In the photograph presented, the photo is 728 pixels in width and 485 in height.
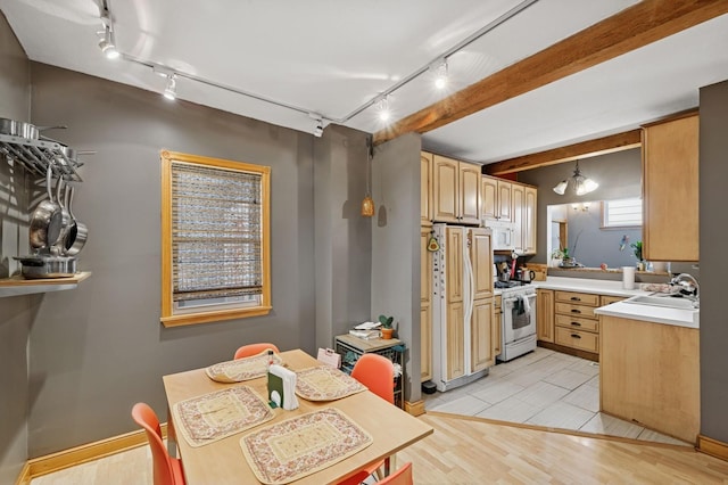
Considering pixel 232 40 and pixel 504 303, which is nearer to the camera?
pixel 232 40

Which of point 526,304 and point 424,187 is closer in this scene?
point 424,187

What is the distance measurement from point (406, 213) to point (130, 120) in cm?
226

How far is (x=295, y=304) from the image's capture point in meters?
3.06

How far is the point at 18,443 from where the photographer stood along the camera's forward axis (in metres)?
1.86

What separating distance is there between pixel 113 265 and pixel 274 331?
1349mm

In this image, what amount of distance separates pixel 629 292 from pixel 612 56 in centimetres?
337

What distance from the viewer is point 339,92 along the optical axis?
7.86ft

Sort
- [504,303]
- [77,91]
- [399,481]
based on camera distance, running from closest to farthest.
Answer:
1. [399,481]
2. [77,91]
3. [504,303]

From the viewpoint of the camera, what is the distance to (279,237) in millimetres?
2990

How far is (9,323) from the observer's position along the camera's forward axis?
1.74 m

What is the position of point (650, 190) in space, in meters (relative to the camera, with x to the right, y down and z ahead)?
(2.38, -0.43, 2.65)

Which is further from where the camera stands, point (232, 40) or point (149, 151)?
point (149, 151)

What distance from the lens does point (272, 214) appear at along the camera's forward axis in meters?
2.96

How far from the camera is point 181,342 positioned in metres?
2.51

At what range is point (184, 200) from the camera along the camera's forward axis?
2.56 metres

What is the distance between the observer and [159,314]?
2.42 m

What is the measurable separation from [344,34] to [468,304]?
8.78 ft

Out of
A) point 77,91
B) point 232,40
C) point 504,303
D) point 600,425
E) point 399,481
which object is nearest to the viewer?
point 399,481

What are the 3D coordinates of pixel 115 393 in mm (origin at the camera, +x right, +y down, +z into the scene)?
(-1765, 1071, 2258)

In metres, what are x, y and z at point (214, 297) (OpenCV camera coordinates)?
(-1.26, 0.47, 2.69)

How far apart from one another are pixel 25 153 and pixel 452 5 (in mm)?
2300

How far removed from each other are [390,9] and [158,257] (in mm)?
2285
